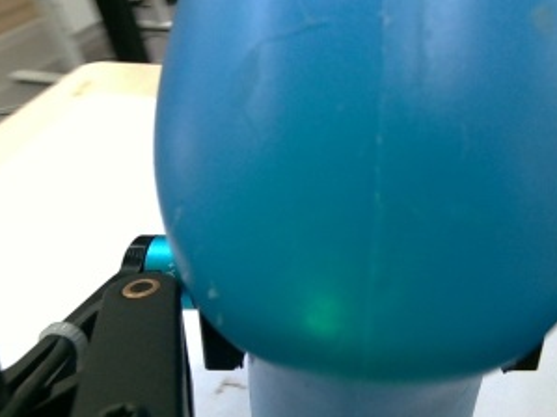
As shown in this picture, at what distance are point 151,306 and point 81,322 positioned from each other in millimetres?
19

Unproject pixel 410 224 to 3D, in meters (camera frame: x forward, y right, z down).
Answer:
(0.050, 0.017, 0.002)

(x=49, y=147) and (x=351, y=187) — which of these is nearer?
(x=351, y=187)

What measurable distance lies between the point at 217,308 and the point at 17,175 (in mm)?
375

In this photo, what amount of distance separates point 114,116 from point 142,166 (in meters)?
0.104

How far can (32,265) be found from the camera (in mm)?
291

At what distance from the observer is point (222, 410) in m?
0.206

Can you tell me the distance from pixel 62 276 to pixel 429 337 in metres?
0.281

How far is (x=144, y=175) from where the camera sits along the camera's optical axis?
357mm

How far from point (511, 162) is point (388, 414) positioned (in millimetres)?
47

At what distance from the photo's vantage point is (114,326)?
0.068 metres

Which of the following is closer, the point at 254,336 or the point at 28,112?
the point at 254,336

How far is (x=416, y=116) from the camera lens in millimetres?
47

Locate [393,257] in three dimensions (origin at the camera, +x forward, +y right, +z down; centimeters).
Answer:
(5.1, 1.5, 0.6)

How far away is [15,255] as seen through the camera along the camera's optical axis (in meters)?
0.299

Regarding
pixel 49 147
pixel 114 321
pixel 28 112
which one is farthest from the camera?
pixel 28 112

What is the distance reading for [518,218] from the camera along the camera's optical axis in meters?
0.049

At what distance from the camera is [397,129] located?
0.158ft

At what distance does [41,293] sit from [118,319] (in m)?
0.239

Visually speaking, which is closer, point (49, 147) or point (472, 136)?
point (472, 136)

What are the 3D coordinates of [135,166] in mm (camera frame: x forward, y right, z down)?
(367, -123, -37)

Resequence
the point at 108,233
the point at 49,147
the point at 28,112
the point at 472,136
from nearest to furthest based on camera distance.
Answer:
the point at 472,136 < the point at 108,233 < the point at 49,147 < the point at 28,112

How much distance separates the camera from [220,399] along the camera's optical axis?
211 mm
